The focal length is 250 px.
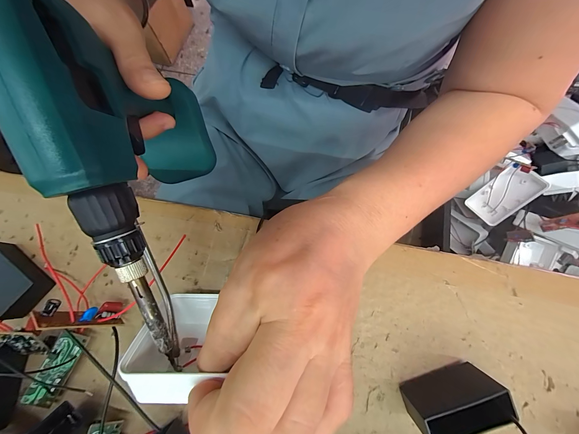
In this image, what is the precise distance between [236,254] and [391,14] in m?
0.182

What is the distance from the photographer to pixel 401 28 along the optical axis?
0.493 ft

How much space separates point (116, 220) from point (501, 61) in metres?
0.248

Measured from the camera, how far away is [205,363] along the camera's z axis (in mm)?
112

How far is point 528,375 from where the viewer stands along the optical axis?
0.158m

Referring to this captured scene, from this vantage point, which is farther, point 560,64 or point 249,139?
point 249,139

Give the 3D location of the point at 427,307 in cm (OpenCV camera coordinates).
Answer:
(9.4, 6.2, 16.9)

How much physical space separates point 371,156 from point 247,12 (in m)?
0.240

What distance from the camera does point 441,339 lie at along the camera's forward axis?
0.538 ft

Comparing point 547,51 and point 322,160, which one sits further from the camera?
point 322,160

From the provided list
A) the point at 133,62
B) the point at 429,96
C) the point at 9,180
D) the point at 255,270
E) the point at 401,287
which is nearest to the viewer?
the point at 255,270

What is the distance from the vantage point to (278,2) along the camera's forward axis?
0.171m

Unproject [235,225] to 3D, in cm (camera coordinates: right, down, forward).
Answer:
(-4.0, 0.6, 18.6)

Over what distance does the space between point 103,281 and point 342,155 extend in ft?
0.954

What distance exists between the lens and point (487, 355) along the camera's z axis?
16.2 cm

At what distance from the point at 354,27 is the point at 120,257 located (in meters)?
0.192

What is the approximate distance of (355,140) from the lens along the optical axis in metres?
0.318

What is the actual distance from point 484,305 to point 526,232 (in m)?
0.267

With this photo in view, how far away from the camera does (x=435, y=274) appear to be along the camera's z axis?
0.571 ft

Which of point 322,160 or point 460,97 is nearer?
point 460,97

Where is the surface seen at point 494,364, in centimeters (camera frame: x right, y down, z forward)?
(13.3, 9.6, 16.1)

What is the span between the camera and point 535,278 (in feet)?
0.571

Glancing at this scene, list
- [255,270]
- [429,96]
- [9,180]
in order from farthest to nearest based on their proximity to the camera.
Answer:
[429,96]
[9,180]
[255,270]
